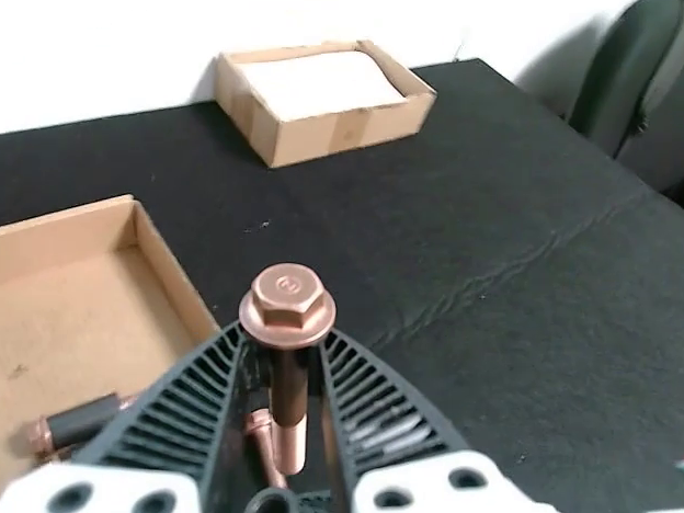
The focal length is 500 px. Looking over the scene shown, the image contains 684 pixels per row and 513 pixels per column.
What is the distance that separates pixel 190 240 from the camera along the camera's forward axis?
0.347m

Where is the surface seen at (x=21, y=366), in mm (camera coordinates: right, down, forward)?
(-168, 58, 258)

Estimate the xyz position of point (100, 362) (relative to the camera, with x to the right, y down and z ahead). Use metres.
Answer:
(-0.132, 0.058, 0.271)

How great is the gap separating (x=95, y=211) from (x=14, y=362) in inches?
3.60

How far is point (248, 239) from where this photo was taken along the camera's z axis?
36.2 centimetres

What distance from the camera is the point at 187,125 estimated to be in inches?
16.69

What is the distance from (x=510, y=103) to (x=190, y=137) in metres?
0.400

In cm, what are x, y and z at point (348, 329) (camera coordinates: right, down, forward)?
(0.4, 4.9, 33.7)

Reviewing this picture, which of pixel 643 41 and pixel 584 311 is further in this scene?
pixel 643 41

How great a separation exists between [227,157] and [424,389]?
0.241 metres

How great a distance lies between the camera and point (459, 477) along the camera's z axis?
3.06 inches

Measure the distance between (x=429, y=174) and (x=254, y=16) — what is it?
0.209 m

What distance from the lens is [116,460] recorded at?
0.079 metres

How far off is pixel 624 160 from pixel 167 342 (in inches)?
34.11

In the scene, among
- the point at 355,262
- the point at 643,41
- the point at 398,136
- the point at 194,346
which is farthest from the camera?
the point at 643,41

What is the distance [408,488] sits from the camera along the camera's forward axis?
0.074m

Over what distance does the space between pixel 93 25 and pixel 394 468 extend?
380 millimetres

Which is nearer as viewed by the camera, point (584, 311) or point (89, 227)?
point (89, 227)

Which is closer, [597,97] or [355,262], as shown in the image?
[355,262]

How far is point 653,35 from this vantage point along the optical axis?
2.462 feet

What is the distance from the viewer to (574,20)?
2.537 feet

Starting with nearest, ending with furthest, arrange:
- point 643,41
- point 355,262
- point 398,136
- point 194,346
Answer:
1. point 194,346
2. point 355,262
3. point 398,136
4. point 643,41

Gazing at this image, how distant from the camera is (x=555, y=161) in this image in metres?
0.552
